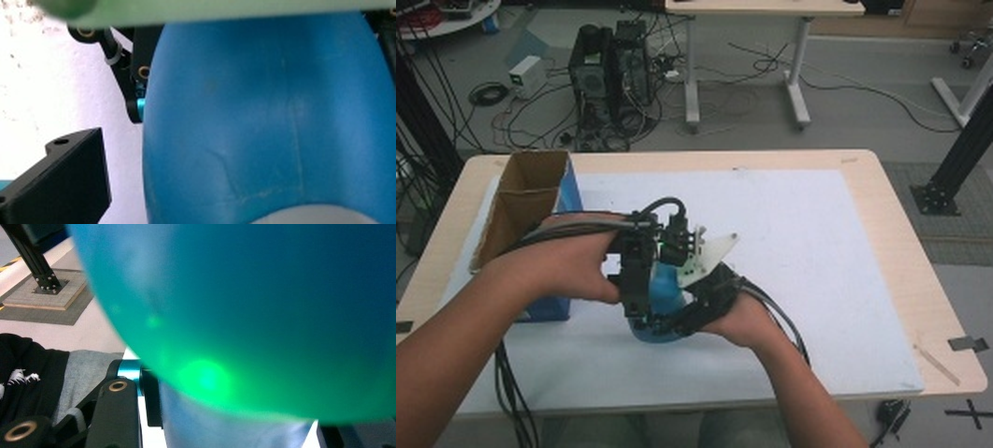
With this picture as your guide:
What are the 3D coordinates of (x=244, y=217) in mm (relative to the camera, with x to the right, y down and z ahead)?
(10, 23, 71)

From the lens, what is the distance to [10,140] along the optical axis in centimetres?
28.6

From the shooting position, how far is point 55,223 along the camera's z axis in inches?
2.95

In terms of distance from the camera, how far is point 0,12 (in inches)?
10.24

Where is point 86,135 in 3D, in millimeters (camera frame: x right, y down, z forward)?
(-30, 7, 93)

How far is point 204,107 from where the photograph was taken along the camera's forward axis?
0.213ft

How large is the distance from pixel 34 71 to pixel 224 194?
0.243m

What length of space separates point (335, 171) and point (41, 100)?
263mm

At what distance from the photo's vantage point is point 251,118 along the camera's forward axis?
2.27 inches

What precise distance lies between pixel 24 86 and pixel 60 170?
0.733 ft

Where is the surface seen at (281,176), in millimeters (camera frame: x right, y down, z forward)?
(16, 12, 59)

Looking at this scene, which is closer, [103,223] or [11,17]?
[11,17]

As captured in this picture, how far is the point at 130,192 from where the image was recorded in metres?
0.290

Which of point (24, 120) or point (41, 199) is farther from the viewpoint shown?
point (24, 120)

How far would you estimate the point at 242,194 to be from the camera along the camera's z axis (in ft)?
0.231

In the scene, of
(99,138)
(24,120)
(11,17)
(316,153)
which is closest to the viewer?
(316,153)

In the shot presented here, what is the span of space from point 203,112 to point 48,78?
0.237 metres

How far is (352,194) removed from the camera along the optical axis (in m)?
0.070

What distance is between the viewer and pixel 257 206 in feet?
0.230

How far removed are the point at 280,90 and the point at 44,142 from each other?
268 millimetres

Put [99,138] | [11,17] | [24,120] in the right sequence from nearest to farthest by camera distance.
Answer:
[99,138] → [11,17] → [24,120]

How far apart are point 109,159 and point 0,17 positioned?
0.131 m

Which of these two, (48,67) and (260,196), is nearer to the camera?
(260,196)
